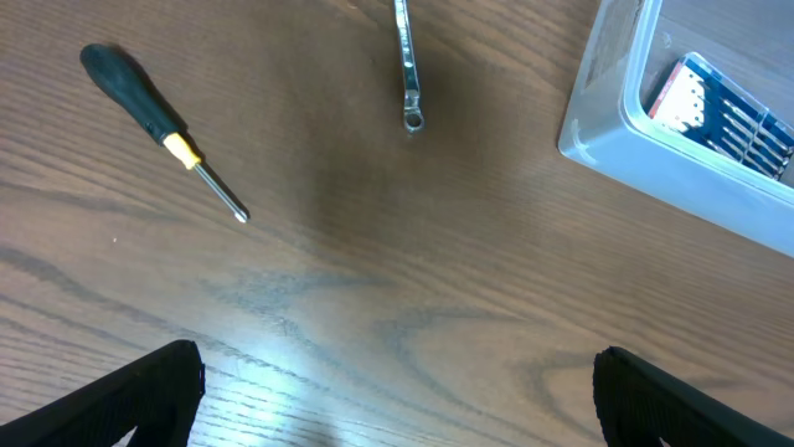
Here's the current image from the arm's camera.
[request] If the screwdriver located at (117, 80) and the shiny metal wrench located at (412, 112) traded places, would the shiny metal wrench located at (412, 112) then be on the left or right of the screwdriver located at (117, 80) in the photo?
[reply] left
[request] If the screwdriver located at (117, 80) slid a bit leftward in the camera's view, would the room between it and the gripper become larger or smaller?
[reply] larger
